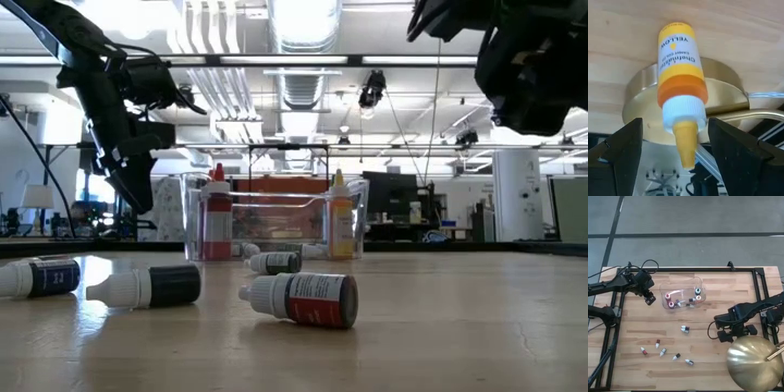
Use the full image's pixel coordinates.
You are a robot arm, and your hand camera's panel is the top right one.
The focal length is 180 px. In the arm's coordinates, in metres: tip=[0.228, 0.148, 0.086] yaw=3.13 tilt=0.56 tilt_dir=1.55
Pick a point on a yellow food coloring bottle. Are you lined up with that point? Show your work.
Yellow food coloring bottle: pixel (676, 54)
Going straight down, the gripper lands at: (679, 127)
Offset right in the picture ≈ -0.002 m
Offset up in the picture ≈ 0.016 m
Picture right, in the arm's axes = (cos(yaw), sin(yaw)) = (cos(3.13), sin(3.13)) = (-1.000, 0.012)
Picture up, in the arm's axes = (-sin(yaw), cos(yaw)) = (-0.012, -1.000)
Move = offset right × picture right + offset up × picture up = -0.002 × (-1.000, 0.012) + 0.016 × (-0.012, -1.000) = (0.002, -0.016) m
Goal = tip + move = (0.228, 0.148) + (0.002, -0.016) = (0.230, 0.132) m
Distance to move = √(0.002² + (-0.016)²) = 0.016 m
Lined up (within 0.02 m)? 0.016 < 0.02, so yes
